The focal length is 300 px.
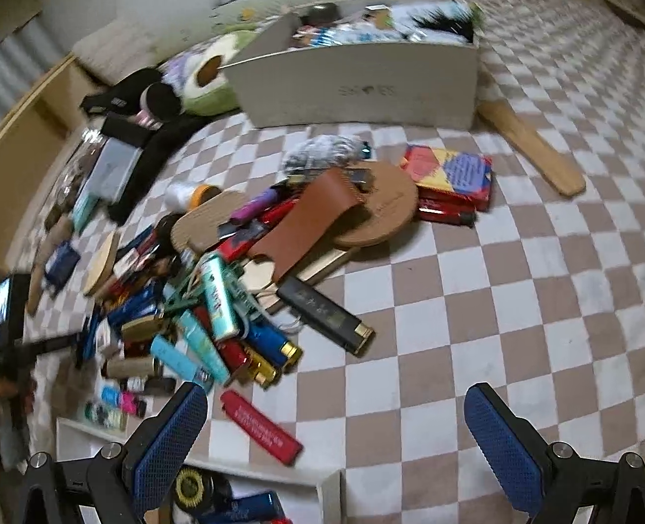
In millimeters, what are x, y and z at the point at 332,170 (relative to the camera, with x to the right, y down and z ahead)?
(8, -77, 248)

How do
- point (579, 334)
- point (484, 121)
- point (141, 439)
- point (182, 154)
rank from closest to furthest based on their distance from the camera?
point (141, 439)
point (579, 334)
point (484, 121)
point (182, 154)

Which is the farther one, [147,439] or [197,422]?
[197,422]

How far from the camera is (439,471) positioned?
6.04 inches

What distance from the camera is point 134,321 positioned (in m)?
0.285

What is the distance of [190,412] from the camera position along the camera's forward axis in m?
0.090

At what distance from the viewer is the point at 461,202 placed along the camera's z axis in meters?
0.243

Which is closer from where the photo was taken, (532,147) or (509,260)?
(509,260)

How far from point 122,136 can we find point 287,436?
506 mm

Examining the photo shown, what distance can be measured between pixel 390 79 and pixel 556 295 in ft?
0.880

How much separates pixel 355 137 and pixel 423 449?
276 millimetres

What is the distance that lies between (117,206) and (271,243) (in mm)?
338

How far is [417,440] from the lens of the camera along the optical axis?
0.170 metres

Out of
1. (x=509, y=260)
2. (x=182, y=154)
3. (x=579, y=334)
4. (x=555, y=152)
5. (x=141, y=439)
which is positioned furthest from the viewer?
(x=182, y=154)

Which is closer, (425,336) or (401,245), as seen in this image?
(425,336)

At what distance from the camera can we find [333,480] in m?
0.154

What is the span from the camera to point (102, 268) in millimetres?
318

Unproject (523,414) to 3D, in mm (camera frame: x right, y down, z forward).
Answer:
(137, 100, 154)

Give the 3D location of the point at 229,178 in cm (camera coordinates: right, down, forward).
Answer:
(-11.9, -10.9, 36.8)

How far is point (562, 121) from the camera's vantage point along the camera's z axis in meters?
0.267

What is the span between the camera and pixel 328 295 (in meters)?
0.247

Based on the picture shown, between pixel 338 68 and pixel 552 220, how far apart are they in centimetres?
26.7

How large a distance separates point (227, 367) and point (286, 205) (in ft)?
0.506
